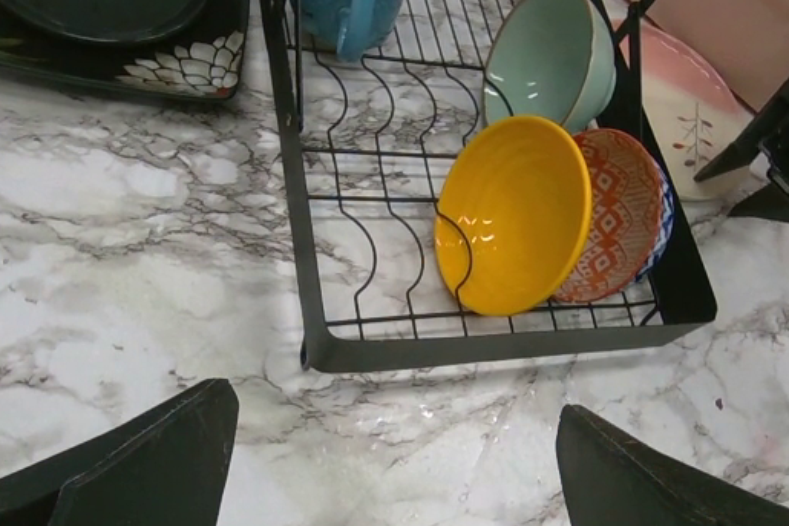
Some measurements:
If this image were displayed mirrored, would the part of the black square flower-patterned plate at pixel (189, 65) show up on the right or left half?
Right.

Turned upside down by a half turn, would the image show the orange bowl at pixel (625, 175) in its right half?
No.

